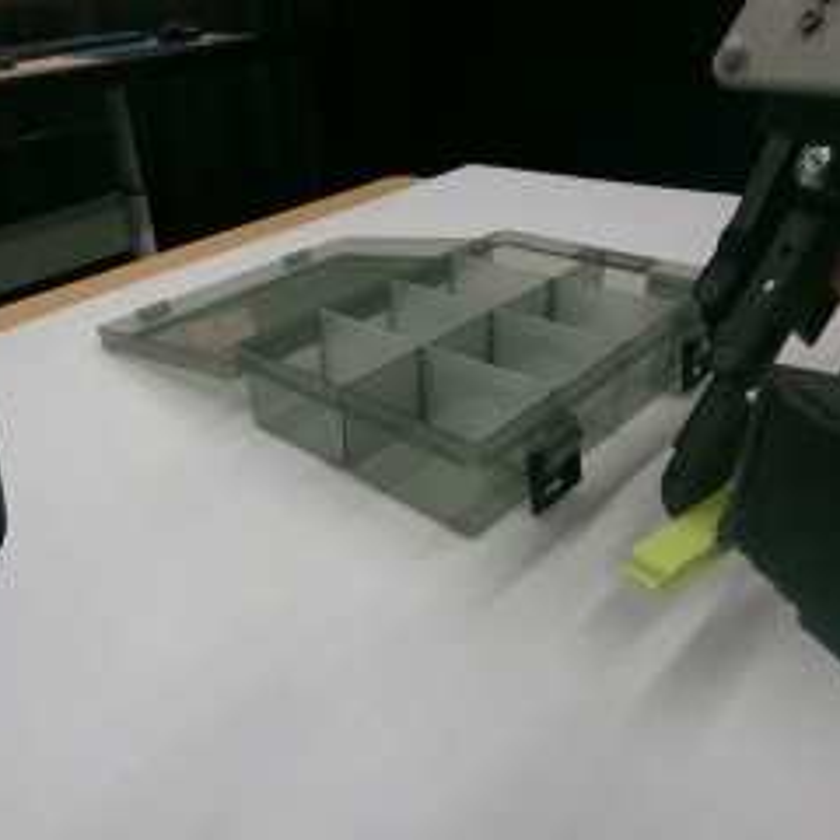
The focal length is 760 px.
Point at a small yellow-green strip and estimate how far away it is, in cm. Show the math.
Position in the image: (680, 551)
Edge pixels: (673, 524), (703, 571)
Span in the image = sqrt((703 - 673)^2 + (571 - 524)^2) = 56 px
True span: about 1.5 cm
Distance from the camera = focal length * true span / span in the image = 760 * 1.5 / 56 = 20.4 cm
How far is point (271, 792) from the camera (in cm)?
19.2
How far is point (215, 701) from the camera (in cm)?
21.8
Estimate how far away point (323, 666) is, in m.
0.23
